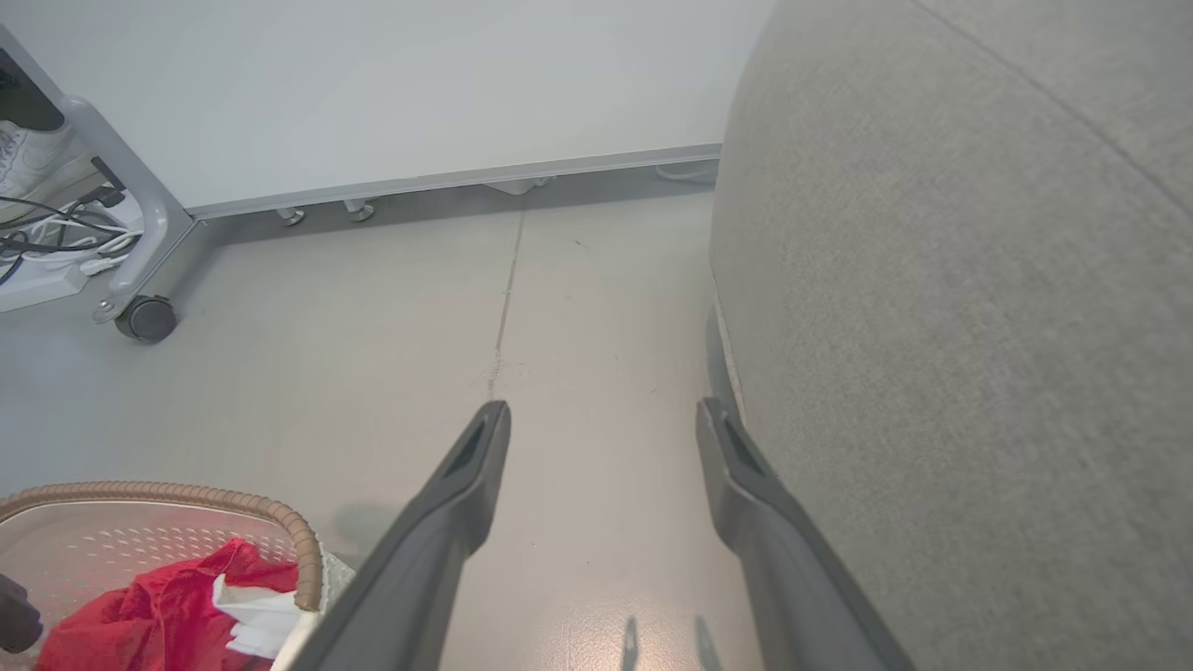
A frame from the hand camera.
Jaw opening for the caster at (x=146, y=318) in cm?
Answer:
6.0 cm
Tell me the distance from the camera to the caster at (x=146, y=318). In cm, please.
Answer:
53.8 cm
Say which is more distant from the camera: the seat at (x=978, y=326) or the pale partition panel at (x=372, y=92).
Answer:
The pale partition panel
